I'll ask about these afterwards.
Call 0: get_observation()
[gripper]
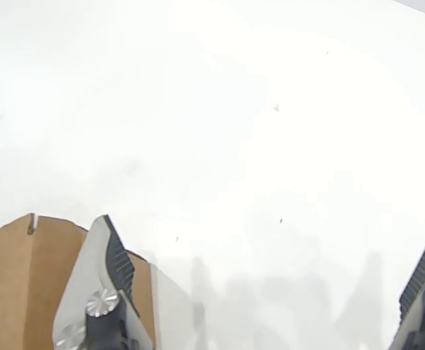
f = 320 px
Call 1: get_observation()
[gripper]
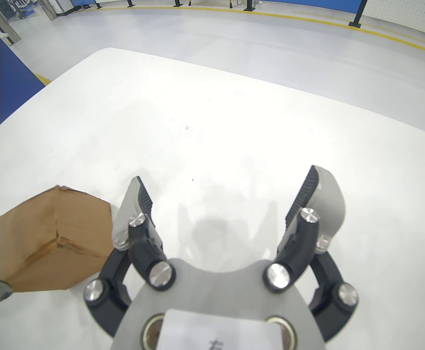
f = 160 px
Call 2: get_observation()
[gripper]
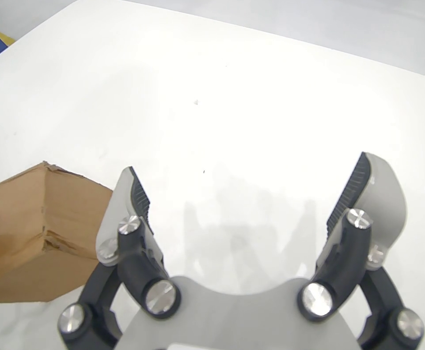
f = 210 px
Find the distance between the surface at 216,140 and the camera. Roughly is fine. 0.26 metres.
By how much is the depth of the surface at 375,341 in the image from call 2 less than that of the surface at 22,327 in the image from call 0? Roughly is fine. 0.08 metres.
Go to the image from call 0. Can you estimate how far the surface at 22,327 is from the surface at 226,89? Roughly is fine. 0.24 metres.
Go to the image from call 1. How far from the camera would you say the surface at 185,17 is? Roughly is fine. 2.49 metres.
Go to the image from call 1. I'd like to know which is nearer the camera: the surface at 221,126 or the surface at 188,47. The surface at 221,126.
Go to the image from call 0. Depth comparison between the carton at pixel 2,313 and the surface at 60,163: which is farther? The surface at 60,163.
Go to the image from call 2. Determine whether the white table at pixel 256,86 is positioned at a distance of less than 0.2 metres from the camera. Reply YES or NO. NO.
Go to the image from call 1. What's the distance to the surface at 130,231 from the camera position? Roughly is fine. 0.08 metres.
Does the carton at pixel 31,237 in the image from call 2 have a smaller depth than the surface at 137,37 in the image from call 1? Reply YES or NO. YES.
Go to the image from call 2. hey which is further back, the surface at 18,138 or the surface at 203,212 The surface at 18,138.
